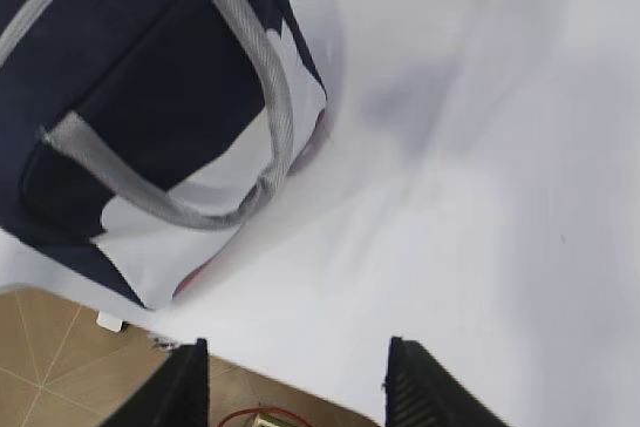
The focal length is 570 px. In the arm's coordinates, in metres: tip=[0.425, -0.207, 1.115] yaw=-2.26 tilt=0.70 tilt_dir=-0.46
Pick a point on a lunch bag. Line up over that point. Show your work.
Lunch bag: pixel (143, 106)
Spot straight below the gripper: (370, 400)
Error right in the picture ≈ -0.102 m
Error up in the picture ≈ 0.149 m
Picture right, in the arm's axes = (cos(yaw), sin(yaw)) = (cos(-2.26), sin(-2.26)) = (-0.636, -0.772)
Picture up, in the arm's axes = (-sin(yaw), cos(yaw)) = (0.772, -0.636)
Move = error right · picture right + error up · picture up = -0.102 · (-0.636, -0.772) + 0.149 · (0.772, -0.636) = (0.180, -0.016) m
Goal = tip + move = (0.425, -0.207) + (0.180, -0.016) = (0.605, -0.223) m
Length of the move = √(0.180² + (-0.016)²) = 0.181 m
Lined up already (within 0.02 m)? 0.181 ≥ 0.02, so no
